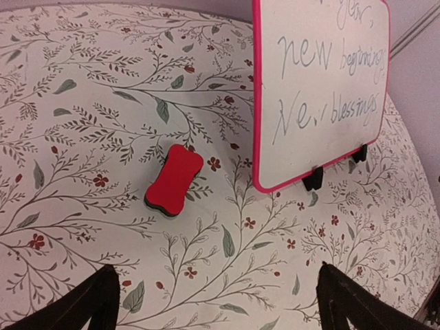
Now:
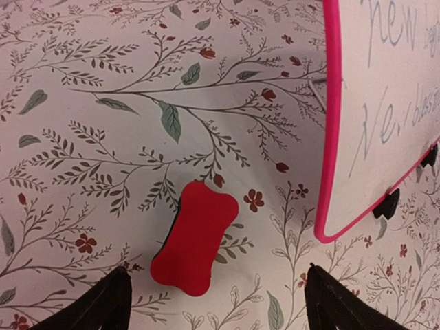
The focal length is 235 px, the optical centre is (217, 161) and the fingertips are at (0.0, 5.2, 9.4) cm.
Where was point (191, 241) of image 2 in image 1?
[173, 178]
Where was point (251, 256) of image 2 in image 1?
[211, 199]
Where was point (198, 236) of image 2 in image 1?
[177, 175]
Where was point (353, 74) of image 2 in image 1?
[270, 81]
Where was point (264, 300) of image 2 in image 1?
[219, 231]
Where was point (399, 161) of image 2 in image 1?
[321, 147]
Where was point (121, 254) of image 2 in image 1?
[124, 188]
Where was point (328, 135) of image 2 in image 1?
[254, 115]
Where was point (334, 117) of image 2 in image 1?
[257, 104]
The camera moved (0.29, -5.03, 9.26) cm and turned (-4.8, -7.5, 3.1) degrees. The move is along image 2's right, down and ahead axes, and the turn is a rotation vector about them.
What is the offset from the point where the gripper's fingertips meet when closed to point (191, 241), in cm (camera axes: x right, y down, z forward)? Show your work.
In image 1: (173, 178)
Lens distortion: small
Without the rotation = (173, 178) rotated by (4.8, 7.5, -3.1) degrees = (205, 160)
Parallax in y = 160 - 241 = -81 px
Pixels from centre = 160 - 161 = -1 px
Depth = (focal length × move down - pixels from centre × move ahead) / parallax = (235 × (-5.03) - (-1) × 9.26) / (-81) = (-1182.05 - (-9.26)) / (-81) = -1172.79 / (-81) = 14.5 cm
Right of the camera ≈ -1.7 cm
Down from the camera ≈ 5.1 cm
Offset = (right, down, depth) - fingertips = (-1.7, 5.1, 14.5) - (0.0, 5.2, 9.4) = (-1.7, -0.1, 5.1) cm
Between the fingers? no
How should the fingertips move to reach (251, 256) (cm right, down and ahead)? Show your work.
In image 1: (211, 199)
Lens distortion: too large to triangulate
Depth ≈ 16.1 cm
Right of the camera ≈ 2.5 cm
Down from the camera ≈ 6.9 cm
Offset = (right, down, depth) - fingertips = (2.5, 6.9, 16.1) - (0.0, 5.2, 9.4) = (2.5, 1.7, 6.7) cm
Between the fingers? no
